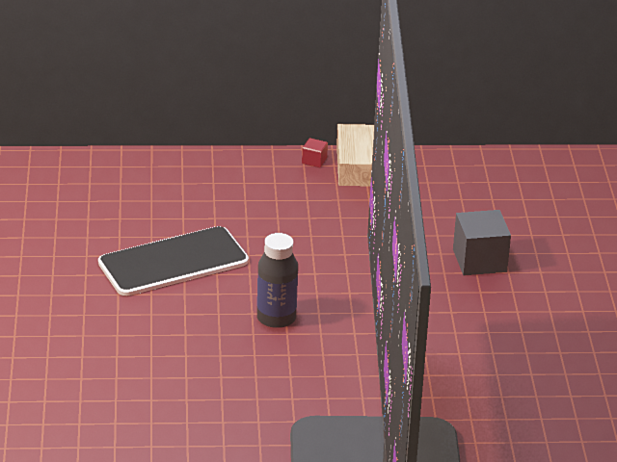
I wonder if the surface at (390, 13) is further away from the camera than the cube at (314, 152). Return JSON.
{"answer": false}
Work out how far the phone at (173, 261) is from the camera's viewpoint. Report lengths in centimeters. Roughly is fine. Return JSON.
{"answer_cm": 245}
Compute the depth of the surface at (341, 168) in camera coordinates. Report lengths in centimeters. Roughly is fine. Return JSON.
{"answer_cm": 259}
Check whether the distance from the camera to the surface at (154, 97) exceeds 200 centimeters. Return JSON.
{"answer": true}
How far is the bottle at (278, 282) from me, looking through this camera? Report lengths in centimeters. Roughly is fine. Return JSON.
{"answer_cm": 234}
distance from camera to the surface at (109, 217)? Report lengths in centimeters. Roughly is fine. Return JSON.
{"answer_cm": 254}
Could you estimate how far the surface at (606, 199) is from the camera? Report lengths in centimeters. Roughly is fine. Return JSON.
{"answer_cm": 260}
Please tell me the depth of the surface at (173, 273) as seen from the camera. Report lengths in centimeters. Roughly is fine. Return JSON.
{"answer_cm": 243}
